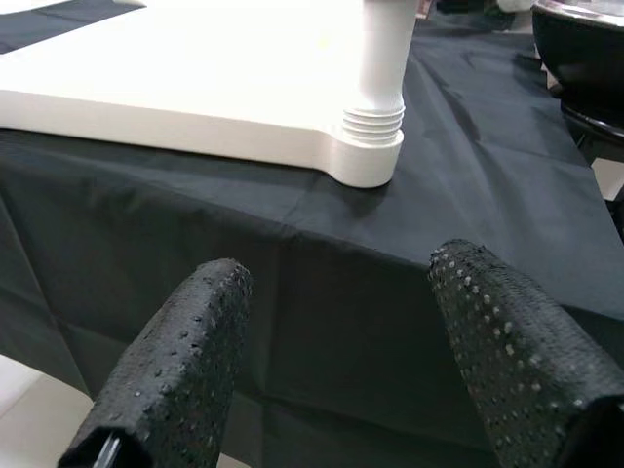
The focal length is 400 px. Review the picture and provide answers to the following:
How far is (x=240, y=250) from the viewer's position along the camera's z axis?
0.286m

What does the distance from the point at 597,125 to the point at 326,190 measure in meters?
0.350

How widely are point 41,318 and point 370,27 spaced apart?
1.502 ft

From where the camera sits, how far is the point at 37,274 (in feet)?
1.315

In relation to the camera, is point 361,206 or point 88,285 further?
point 88,285

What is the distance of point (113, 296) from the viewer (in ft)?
1.230

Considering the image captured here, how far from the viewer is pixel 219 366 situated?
0.241 ft

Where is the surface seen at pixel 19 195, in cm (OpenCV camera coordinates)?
(-25.4, -3.3, 34.1)

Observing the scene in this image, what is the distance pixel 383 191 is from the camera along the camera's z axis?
302 mm

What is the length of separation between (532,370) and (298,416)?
345 millimetres

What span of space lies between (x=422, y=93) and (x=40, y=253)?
436mm

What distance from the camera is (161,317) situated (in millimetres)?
72

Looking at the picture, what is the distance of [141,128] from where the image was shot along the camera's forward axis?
0.320 metres

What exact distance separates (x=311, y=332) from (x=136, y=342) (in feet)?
0.793

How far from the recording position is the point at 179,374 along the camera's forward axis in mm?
60

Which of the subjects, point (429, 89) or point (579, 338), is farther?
point (429, 89)

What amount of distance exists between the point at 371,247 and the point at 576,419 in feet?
0.660

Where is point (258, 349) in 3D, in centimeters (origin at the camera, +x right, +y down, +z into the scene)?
(-4.6, 9.9, 33.8)

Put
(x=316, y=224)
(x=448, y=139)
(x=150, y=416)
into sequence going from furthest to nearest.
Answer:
(x=448, y=139), (x=316, y=224), (x=150, y=416)

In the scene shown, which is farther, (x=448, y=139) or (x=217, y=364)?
(x=448, y=139)

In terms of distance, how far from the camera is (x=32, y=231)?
363 millimetres

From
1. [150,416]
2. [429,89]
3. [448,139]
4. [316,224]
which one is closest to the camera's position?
[150,416]

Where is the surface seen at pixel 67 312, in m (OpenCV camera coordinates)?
(-0.261, 0.084, 0.421)
